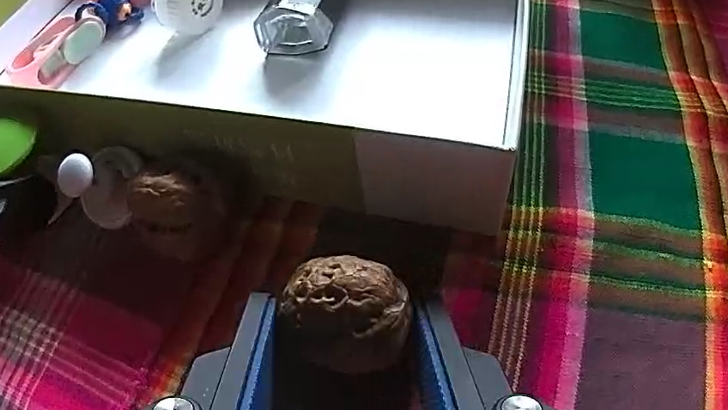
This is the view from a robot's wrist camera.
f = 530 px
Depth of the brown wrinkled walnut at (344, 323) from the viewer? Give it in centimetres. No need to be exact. 10 centimetres
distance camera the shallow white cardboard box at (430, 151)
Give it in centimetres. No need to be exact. 12 centimetres
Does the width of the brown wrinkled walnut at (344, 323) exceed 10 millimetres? yes
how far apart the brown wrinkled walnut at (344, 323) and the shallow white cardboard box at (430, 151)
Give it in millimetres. 44 millimetres
